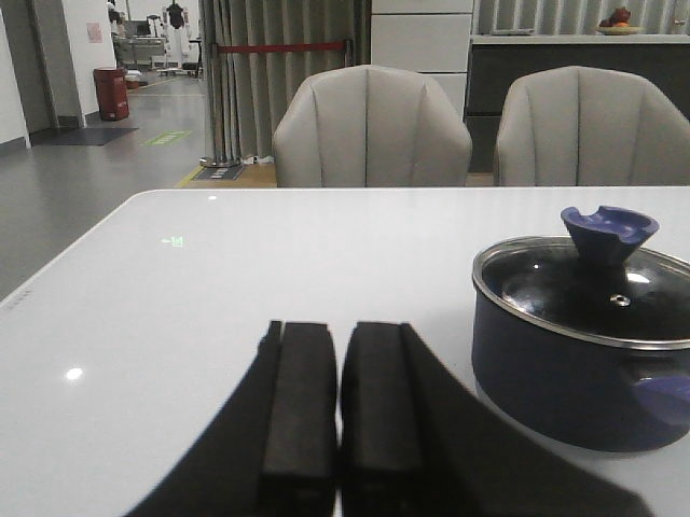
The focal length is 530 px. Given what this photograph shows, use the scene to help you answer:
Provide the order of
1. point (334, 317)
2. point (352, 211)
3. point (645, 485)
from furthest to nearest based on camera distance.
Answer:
point (352, 211)
point (334, 317)
point (645, 485)

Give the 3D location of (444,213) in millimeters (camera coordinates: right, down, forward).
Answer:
(147, -31, 789)

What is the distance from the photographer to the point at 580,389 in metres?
0.326

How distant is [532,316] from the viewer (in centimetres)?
33.3

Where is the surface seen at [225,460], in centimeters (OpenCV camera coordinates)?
(-1.6, 3.0, 7.0)

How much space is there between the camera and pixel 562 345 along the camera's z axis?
0.320 metres

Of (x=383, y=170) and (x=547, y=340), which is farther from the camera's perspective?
(x=383, y=170)

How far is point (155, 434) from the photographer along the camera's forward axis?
1.202 feet

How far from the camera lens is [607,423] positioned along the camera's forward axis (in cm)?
32.8

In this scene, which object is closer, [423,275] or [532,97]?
[423,275]

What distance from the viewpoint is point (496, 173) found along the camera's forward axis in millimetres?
1268

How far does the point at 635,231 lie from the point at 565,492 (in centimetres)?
33.0

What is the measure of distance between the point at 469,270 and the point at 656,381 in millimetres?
318

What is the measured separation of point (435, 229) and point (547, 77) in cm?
82.1

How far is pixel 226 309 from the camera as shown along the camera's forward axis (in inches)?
20.71

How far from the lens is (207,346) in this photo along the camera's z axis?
18.33 inches

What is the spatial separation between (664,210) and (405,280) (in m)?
0.473

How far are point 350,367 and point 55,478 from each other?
1.050ft

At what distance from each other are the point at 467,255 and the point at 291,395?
22.87 inches

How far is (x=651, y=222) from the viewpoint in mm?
354

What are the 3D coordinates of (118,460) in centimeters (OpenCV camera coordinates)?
(-14.7, 14.6, 34.5)

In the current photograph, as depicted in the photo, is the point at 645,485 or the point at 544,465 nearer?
the point at 544,465

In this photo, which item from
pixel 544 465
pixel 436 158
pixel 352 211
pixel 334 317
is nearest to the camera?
pixel 544 465
